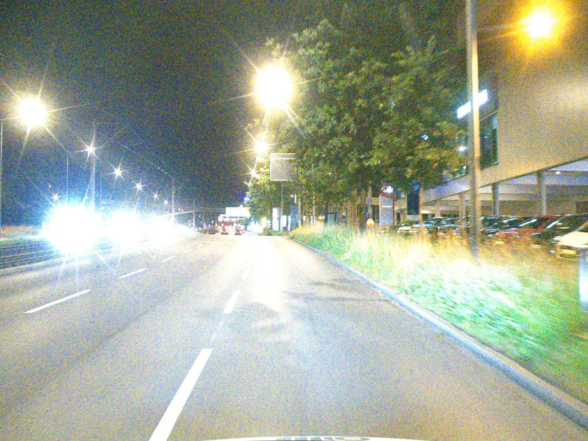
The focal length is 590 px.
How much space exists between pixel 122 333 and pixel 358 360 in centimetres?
334

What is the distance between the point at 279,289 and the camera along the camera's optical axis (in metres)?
13.3

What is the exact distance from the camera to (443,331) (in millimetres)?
8388

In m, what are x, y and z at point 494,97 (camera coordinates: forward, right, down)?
(34.95, 11.80, -6.92)

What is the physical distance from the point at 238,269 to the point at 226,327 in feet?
33.6

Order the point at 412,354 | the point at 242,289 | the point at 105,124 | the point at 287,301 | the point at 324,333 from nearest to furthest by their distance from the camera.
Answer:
the point at 412,354
the point at 324,333
the point at 287,301
the point at 242,289
the point at 105,124

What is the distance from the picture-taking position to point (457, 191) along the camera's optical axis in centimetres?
4209

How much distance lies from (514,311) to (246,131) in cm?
1942

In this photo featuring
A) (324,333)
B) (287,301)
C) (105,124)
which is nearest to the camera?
(324,333)

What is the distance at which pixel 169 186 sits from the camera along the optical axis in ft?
260

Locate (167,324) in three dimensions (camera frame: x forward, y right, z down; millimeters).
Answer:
(8663, -1849, 1451)

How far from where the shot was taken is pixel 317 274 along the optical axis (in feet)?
56.5

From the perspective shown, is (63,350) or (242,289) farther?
(242,289)

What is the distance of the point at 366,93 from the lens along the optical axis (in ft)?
73.3

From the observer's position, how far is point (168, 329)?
8.27 metres

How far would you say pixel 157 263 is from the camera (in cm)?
2013

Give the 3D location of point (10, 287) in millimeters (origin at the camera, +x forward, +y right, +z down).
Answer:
(12706, -6087, 1380)

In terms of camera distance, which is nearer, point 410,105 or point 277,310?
point 277,310

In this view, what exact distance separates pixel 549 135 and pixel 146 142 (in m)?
23.0

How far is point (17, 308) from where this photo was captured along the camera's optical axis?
993 centimetres

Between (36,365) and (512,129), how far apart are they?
103ft

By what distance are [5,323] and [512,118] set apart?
30138mm

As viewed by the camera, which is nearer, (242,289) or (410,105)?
(242,289)
